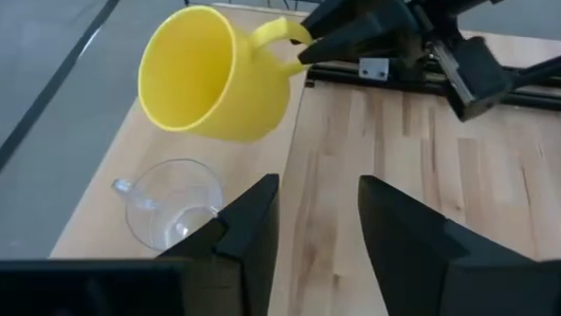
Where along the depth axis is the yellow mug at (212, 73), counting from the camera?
262 millimetres

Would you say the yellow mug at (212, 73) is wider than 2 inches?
yes

